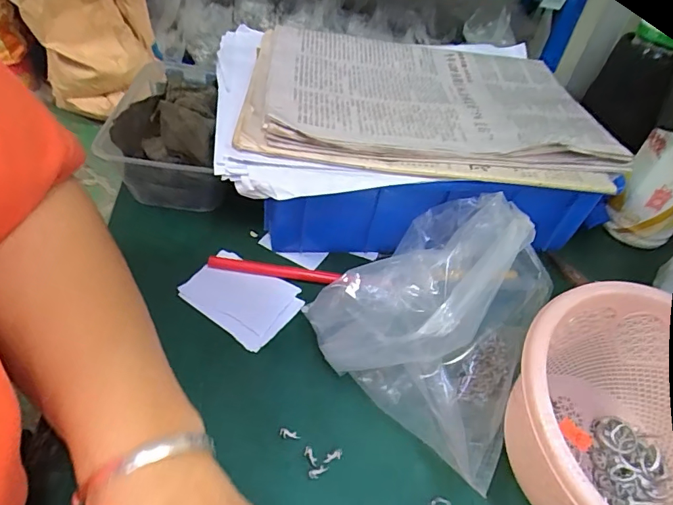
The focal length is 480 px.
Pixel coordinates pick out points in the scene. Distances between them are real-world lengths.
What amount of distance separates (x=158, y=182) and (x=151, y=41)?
188.0 cm

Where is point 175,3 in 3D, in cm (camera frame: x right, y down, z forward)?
(-69.1, -106.5, 204.6)

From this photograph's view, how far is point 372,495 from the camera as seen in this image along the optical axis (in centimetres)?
27.5

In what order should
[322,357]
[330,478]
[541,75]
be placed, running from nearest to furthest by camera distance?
[330,478]
[322,357]
[541,75]

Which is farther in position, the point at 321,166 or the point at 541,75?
the point at 541,75

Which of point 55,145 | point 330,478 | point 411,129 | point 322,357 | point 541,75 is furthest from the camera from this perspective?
point 541,75

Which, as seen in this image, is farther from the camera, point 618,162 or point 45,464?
point 618,162

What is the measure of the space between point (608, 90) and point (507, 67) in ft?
0.32

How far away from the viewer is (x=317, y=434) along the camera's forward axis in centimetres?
29.2

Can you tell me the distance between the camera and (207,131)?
38.2 centimetres

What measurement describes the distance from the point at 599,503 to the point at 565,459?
0.02 metres

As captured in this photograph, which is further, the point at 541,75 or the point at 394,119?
the point at 541,75

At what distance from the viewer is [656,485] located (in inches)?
11.33

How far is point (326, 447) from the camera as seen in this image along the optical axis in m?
0.29

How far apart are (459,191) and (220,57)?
0.25 m

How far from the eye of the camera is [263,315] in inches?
13.68

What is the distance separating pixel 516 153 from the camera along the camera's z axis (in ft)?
1.14

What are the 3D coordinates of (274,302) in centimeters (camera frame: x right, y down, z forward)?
(-4.7, 3.8, 35.8)

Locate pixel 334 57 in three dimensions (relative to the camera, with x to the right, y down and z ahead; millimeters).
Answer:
(-2, -179, 440)

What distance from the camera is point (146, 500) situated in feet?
0.56

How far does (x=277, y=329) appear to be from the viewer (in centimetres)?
34.0

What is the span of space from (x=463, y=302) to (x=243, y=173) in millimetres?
164

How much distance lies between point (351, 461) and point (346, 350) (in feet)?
0.21
